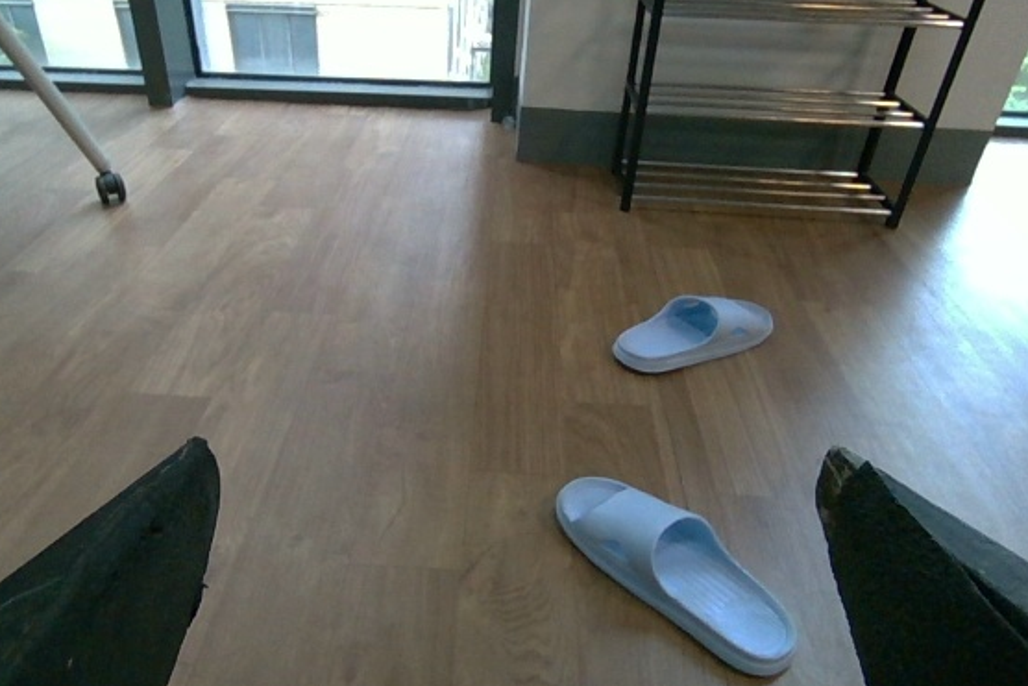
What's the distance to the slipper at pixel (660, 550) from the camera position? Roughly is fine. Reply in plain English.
The camera sees the slipper at pixel (660, 550) at a depth of 660 mm.

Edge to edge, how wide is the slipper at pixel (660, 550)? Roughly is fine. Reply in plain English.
Edge to edge, the slipper at pixel (660, 550) spans 90 mm.

